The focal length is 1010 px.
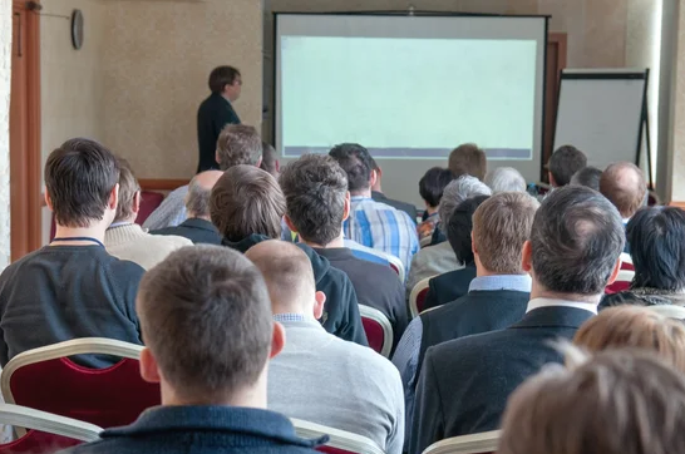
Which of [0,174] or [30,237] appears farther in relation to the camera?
[30,237]

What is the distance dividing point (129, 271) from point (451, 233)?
1.24 m

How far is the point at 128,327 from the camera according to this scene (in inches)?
102

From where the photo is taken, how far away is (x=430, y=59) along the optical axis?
34.3 feet

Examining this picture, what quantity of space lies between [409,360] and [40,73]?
6077mm

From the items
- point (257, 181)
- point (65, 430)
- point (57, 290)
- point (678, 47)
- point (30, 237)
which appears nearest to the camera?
point (65, 430)

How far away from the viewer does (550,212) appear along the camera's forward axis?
7.40ft

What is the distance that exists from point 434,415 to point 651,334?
0.89 m

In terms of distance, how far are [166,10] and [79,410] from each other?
27.9 feet

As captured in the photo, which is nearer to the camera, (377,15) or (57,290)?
(57,290)

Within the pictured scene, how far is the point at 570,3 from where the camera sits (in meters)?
10.8

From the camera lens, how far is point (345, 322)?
9.21ft

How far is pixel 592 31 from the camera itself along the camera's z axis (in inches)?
427

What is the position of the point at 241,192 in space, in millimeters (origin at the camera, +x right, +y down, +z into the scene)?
(-317, -108, 3170)

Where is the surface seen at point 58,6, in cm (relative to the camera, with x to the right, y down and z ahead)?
(-237, -183, 842)

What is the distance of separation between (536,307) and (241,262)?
86 cm

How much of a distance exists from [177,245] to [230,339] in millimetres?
2036

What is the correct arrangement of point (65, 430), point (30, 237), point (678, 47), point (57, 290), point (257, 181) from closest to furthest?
point (65, 430) < point (57, 290) < point (257, 181) < point (30, 237) < point (678, 47)

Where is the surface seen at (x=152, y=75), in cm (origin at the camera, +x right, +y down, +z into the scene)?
(-192, -153, 1021)

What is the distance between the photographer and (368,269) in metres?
3.27

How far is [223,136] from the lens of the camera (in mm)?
5052

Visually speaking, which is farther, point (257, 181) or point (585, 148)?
point (585, 148)

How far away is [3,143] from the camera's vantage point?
3215mm
